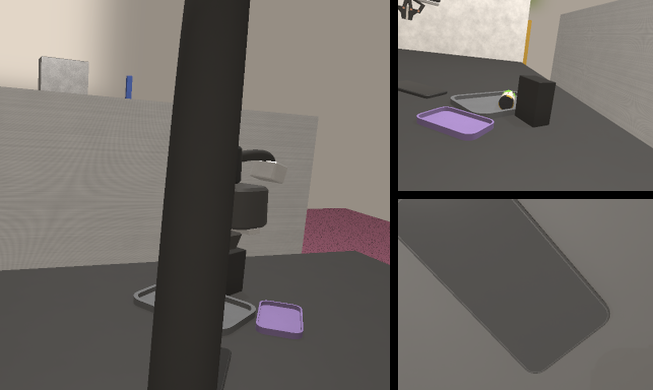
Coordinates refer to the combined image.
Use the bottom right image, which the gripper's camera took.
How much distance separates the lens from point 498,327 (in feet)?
0.909

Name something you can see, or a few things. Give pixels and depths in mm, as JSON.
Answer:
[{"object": "phone", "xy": [496, 260], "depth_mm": 261}]

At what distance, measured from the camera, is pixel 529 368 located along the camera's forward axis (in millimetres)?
287

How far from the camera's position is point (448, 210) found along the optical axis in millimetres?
250

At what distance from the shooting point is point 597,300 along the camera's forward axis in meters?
0.271
